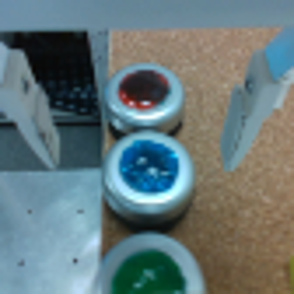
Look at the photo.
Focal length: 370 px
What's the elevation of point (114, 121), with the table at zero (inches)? It's 0.9 in up.
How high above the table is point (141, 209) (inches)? Its height is 1.3 in.
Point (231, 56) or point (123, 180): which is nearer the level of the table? It's point (231, 56).
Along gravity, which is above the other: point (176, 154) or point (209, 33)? Point (176, 154) is higher.
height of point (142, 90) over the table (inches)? It's 1.7 in up.
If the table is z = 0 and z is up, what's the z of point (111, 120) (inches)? It's 0.8 in up.
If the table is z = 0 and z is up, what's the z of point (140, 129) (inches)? Its height is 1.0 in.
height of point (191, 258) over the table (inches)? It's 1.3 in up.
